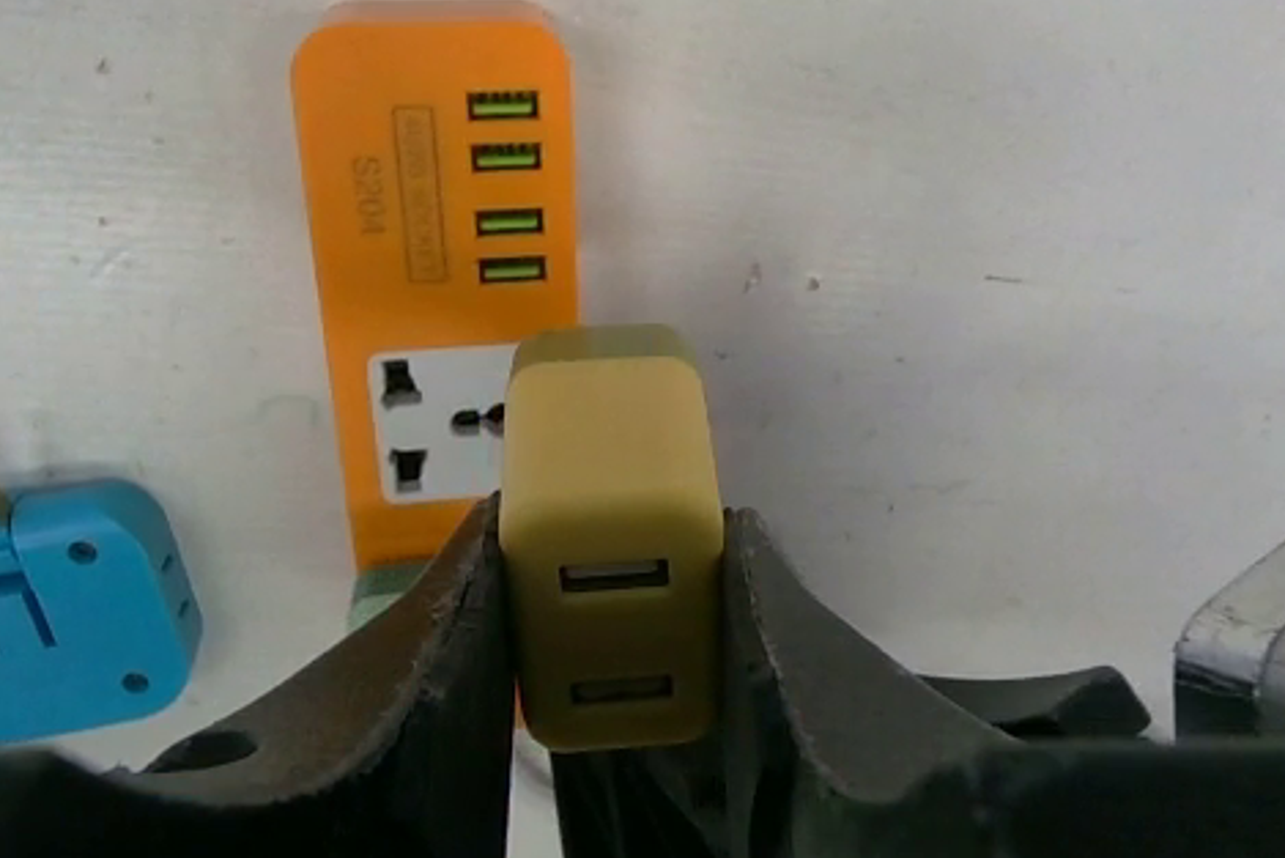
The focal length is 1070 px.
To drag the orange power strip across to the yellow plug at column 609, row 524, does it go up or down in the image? Down
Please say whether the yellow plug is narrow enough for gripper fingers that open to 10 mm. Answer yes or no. No
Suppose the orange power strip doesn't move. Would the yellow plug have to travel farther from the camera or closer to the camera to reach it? Farther
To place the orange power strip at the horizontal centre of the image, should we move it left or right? Right
